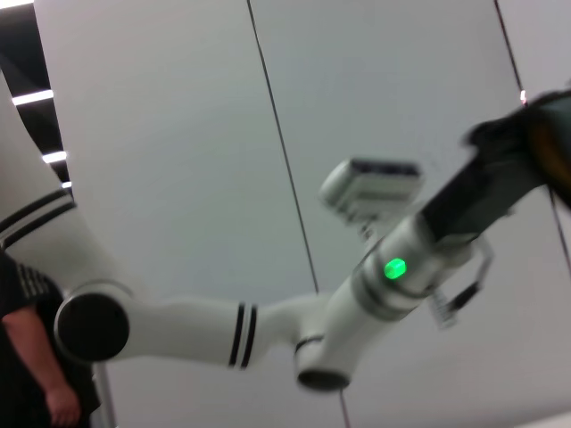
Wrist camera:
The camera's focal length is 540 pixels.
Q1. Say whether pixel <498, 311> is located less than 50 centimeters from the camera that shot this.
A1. No.

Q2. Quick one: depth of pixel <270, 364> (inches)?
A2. 34.7 inches.

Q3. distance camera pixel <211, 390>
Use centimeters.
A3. 88.7 centimeters.

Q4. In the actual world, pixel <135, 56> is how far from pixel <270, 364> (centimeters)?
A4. 57.8 centimeters.

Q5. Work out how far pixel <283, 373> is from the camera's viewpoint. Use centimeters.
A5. 87.8 centimeters.

